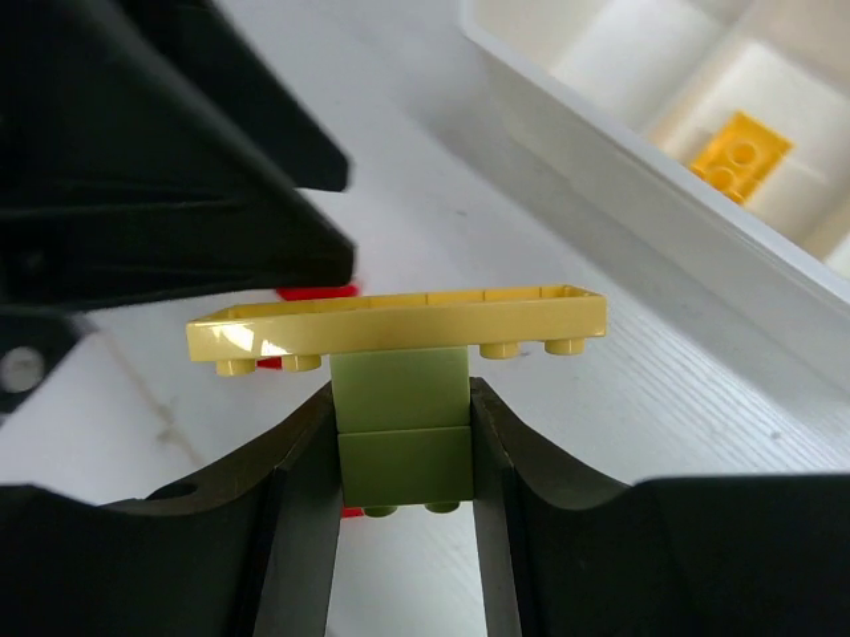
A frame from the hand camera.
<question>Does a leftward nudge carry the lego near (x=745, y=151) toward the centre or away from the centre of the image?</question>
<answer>toward the centre</answer>
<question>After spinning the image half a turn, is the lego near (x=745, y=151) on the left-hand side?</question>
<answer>yes</answer>
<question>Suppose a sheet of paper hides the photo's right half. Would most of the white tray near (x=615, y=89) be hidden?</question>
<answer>yes</answer>
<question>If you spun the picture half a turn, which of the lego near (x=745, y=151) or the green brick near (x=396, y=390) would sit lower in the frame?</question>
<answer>the lego</answer>
